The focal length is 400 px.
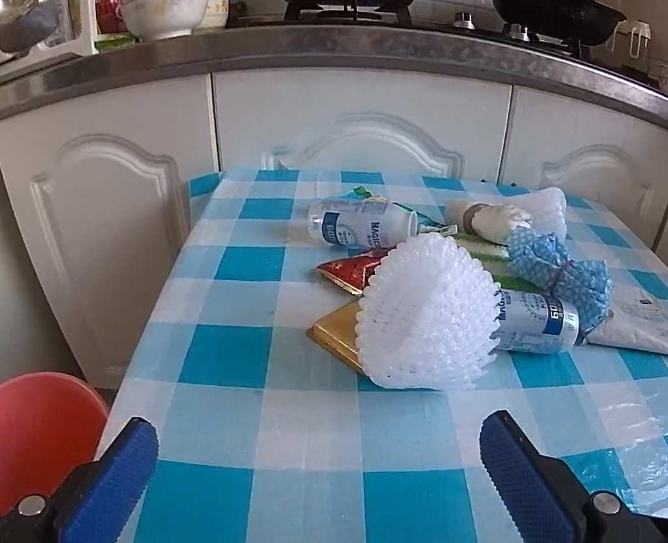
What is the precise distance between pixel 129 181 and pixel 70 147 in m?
0.117

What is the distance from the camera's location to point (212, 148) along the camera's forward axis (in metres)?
0.520

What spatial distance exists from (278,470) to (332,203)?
0.238 meters

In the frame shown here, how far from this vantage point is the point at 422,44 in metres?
0.430

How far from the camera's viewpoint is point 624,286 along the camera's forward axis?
32.8cm

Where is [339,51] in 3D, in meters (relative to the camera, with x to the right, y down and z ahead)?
(0.009, -0.268, 0.436)

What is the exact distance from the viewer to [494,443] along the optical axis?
0.331 ft

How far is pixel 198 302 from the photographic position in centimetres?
29.6

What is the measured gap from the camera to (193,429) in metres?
0.203

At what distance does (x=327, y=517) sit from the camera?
16.6 centimetres

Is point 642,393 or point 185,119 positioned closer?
point 642,393

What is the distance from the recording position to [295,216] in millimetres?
425

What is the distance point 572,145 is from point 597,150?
0.056 meters

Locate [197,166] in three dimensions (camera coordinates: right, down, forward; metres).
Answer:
(-0.192, -0.151, 0.533)

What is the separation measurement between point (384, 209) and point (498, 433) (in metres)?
0.258

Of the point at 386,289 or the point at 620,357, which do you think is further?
the point at 620,357

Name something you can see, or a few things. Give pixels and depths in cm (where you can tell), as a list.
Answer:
- pink bin (17, 442): 31.1 cm
- white foam fruit net (429, 314)
- blue-checked table (298, 507): 16.9 cm
- black wok (553, 10): 54.6 cm
- red packet (351, 272): 31.1 cm
- gold packet (334, 331): 26.5 cm

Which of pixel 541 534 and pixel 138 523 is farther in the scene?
pixel 138 523
